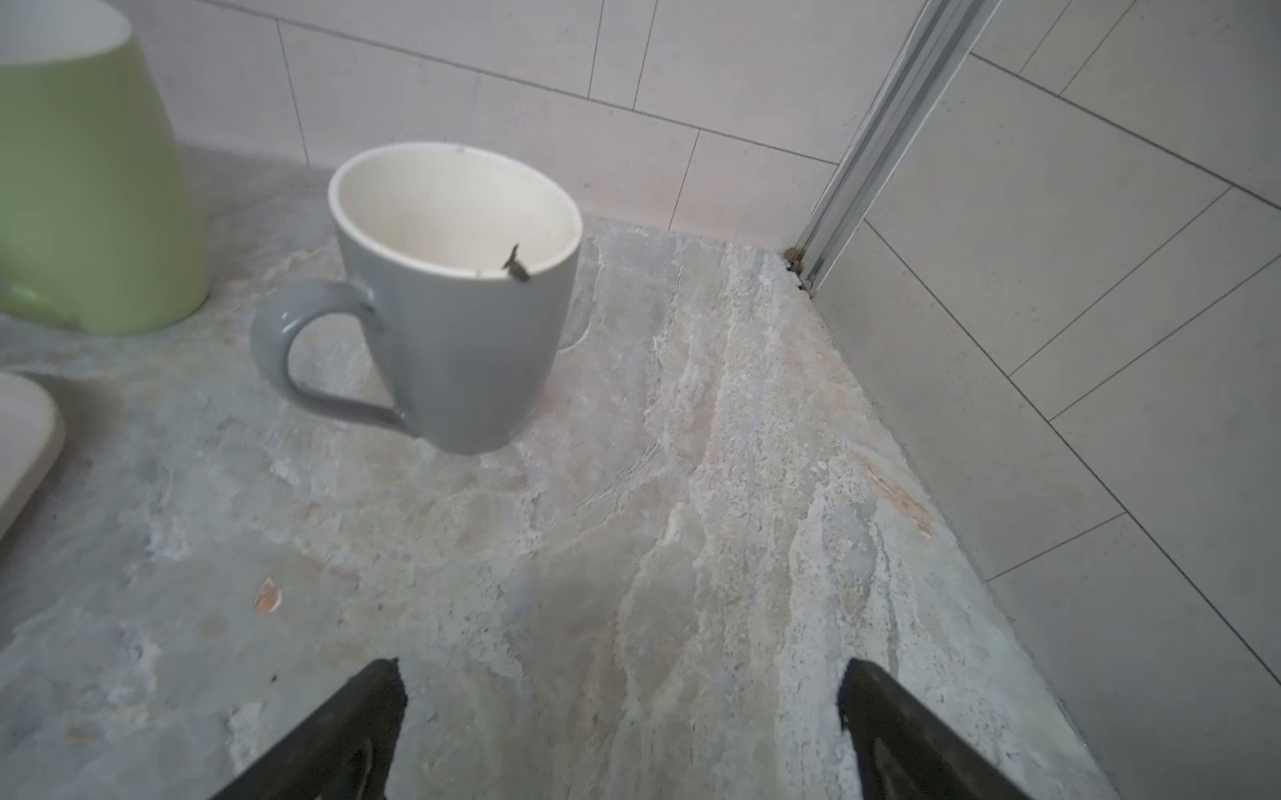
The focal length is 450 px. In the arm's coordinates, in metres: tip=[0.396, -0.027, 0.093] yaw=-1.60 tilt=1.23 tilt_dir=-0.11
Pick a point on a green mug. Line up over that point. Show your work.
Green mug: pixel (100, 218)
Spot straight below the gripper: (558, 761)
Offset right in the image ≈ -0.197 m
Offset up in the image ≈ 0.149 m
Image right, in the arm's axes = (cos(yaw), sin(yaw)) = (cos(-1.60), sin(-1.60)) = (-0.029, -1.000)
Image up, in the arm's axes = (-sin(yaw), cos(yaw)) = (1.000, -0.029)
Move = offset right × image right + offset up × image up = -0.197 × (-0.029, -1.000) + 0.149 × (1.000, -0.029) = (0.155, 0.193) m
Goal = tip + move = (0.396, -0.027) + (0.155, 0.193) = (0.551, 0.166) m
Length of the move = √(0.155² + 0.193²) = 0.248 m
Lined up before moving (within 0.02 m)? 0.248 ≥ 0.02, so no
